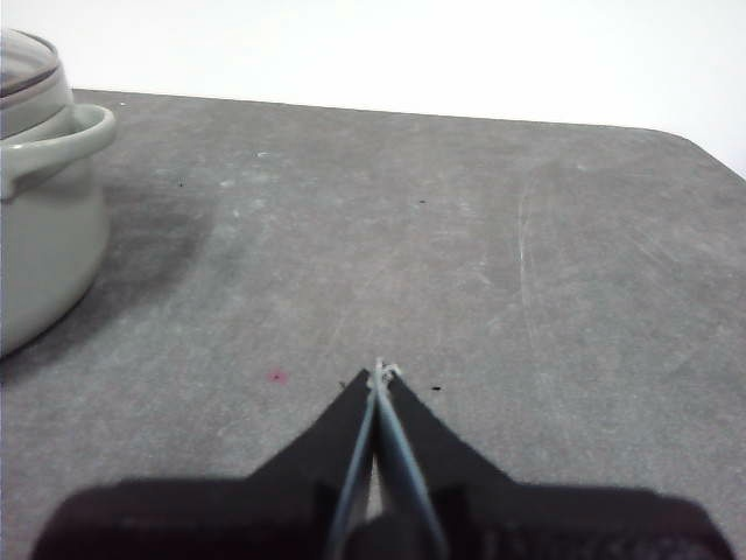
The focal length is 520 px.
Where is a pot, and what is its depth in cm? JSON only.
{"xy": [40, 211], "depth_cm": 25.9}
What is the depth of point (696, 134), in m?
0.71
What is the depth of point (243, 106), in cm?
69.9
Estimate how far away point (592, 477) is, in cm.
25.3
